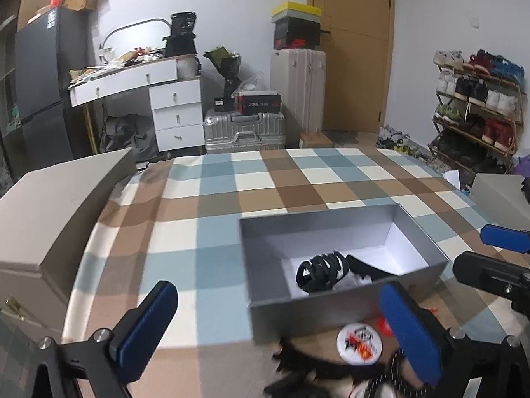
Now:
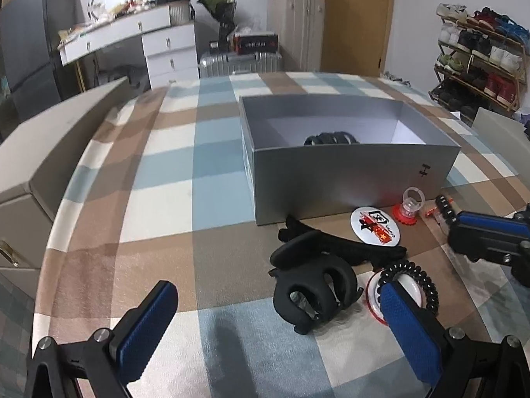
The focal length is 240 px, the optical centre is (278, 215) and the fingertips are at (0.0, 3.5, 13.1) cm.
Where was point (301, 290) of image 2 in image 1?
out of view
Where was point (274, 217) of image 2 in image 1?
[269, 336]
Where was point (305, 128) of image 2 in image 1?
[301, 241]
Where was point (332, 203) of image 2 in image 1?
[322, 325]
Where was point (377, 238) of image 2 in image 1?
[360, 356]
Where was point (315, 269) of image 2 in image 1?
[300, 397]
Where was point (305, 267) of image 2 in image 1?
[292, 395]
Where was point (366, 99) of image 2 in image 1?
[360, 209]
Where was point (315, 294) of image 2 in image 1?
out of view
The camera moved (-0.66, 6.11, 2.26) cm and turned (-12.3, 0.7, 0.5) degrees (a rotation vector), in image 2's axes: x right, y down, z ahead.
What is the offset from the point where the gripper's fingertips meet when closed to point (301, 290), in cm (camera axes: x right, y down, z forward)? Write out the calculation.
Same point in image 1: out of view, so can't triangulate
Depth ≈ 12.0 cm
Right of the camera = (x - centre x) * depth / focal length = (301 - 278) * 12.0 / 240 = 1.1 cm
Down from the camera = (y - centre y) * depth / focal length = (290 - 215) * 12.0 / 240 = 3.8 cm
Offset = (right, down, depth) - fingertips = (1.1, 3.8, 12.0) - (0.0, 3.5, 13.1) = (1.1, 0.3, -1.1) cm
Between the fingers? yes
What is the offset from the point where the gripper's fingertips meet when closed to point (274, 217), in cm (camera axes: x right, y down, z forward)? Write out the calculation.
Same point in image 1: (269, 336)
Lens distortion: too large to triangulate
Depth ≈ 17.4 cm
Right of the camera = (x - centre x) * depth / focal length = (274 - 278) * 17.4 / 240 = -0.3 cm
Down from the camera = (y - centre y) * depth / focal length = (217 - 215) * 17.4 / 240 = 0.1 cm
Offset = (right, down, depth) - fingertips = (-0.3, 0.1, 17.4) - (0.0, 3.5, 13.1) = (-0.3, -3.4, 4.3) cm
Between the fingers? no
